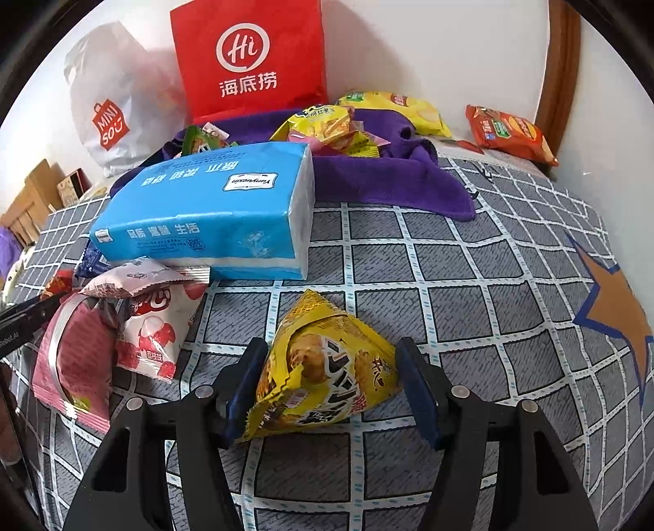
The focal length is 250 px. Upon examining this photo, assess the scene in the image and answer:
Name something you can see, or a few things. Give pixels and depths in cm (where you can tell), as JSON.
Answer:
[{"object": "purple towel", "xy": [392, 179], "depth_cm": 18.2}, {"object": "red paper bag", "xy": [249, 56]}, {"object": "blue tissue pack", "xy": [212, 212], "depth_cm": 10.8}, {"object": "yellow triangular packet", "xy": [327, 367], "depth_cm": 7.7}]

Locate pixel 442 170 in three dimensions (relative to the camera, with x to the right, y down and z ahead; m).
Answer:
(0.090, -0.087, 0.178)

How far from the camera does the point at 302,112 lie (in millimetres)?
208

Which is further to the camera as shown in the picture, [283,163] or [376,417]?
[283,163]

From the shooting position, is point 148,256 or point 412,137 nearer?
point 148,256

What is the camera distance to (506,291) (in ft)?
0.447

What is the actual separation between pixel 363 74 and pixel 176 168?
39.5cm

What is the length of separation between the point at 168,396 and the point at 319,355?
93 millimetres

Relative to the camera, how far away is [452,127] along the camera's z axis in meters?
0.392

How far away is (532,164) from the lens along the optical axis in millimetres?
320

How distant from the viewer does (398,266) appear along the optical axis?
0.154 m

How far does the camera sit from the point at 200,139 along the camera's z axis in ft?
0.623

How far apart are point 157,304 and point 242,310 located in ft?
0.165

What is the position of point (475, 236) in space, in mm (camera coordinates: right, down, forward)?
(111, -32, 171)

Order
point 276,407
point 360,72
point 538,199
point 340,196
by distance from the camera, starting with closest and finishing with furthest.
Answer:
point 276,407
point 340,196
point 538,199
point 360,72

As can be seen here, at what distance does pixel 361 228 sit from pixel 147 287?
0.468ft

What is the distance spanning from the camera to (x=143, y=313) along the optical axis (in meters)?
0.109

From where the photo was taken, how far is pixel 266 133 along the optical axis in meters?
0.319
